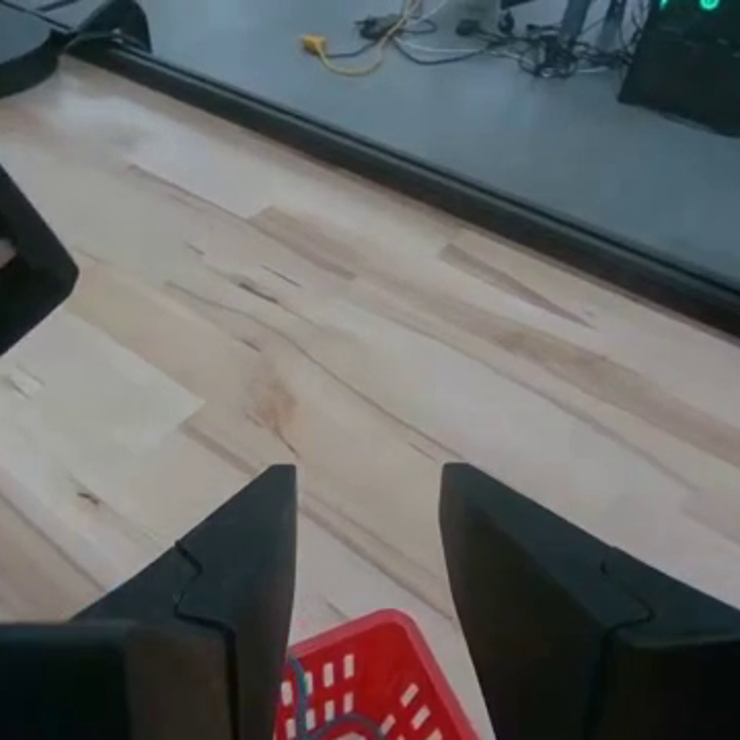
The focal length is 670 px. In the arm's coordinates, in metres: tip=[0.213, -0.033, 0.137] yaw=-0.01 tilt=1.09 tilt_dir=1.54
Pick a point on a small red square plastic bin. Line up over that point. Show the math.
Small red square plastic bin: at (366, 689)
Going straight down, the gripper lands at: (325, 711)
Error right in the image ≈ 0.014 m
Error up in the image ≈ 0.007 m
Image right, in the arm's axes = (cos(yaw), sin(yaw)) = (cos(-0.01), sin(-0.01)) = (1.000, -0.010)
Image up, in the arm's axes = (-sin(yaw), cos(yaw)) = (0.010, 1.000)
Move = error right × image right + error up × image up = 0.014 × (1.000, -0.010) + 0.007 × (0.010, 1.000) = (0.014, 0.007) m
New position = tip + move = (0.213, -0.033) + (0.014, 0.007) = (0.227, -0.026) m
Distance to move = √(0.014² + 0.007²) = 0.016 m
Already lined up (within 0.02 m)? 0.016 < 0.02, so yes
